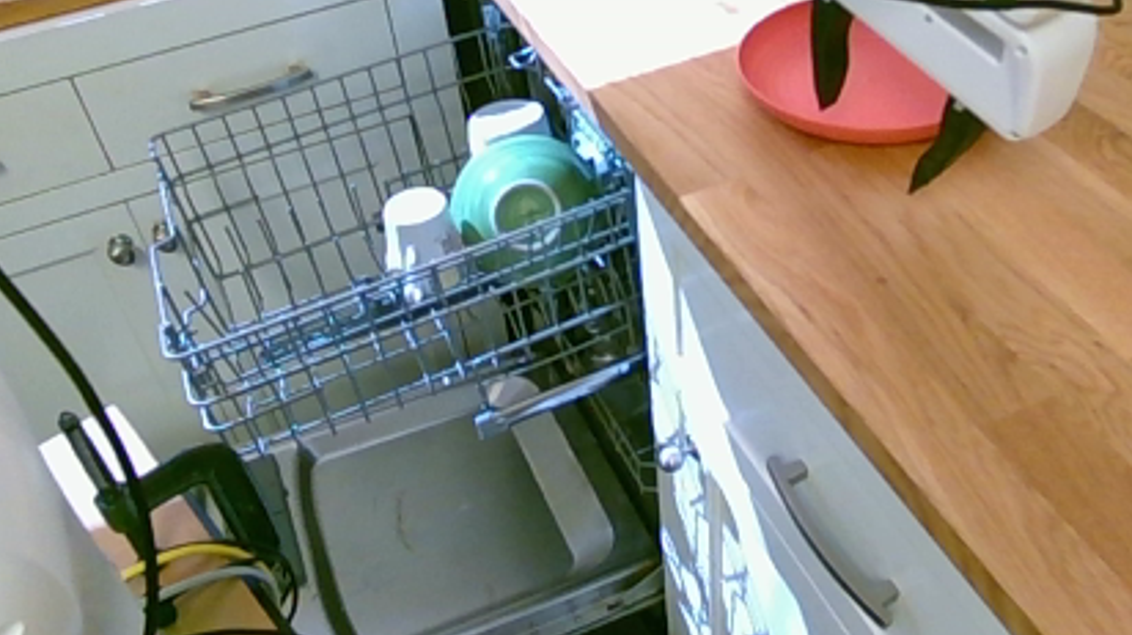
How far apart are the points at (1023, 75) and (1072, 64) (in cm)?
2.5
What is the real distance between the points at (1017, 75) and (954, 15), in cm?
4.8
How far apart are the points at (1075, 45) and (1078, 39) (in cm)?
0.3
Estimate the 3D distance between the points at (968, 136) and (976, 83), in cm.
6.3
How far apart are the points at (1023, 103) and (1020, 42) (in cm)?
3.6
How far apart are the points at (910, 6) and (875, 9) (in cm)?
2.9
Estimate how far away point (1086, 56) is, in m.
0.53
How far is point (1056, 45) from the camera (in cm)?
51.0
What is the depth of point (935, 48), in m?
0.58
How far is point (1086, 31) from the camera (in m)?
0.52
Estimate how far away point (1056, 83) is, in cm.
52.7
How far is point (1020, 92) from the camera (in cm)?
53.4
